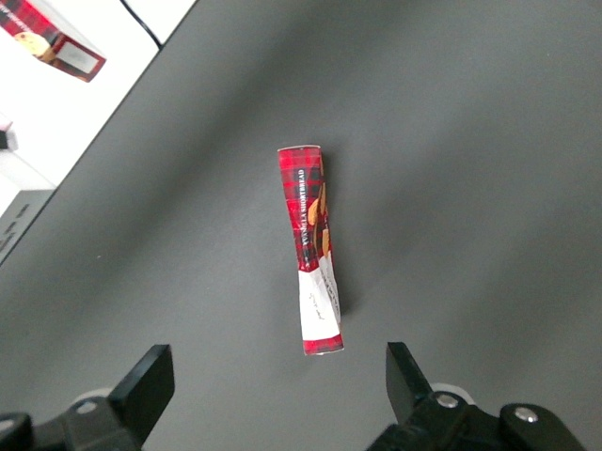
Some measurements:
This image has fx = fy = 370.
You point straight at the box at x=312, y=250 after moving 22mm right and 1mm up.
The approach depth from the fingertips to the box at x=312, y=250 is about 196mm.
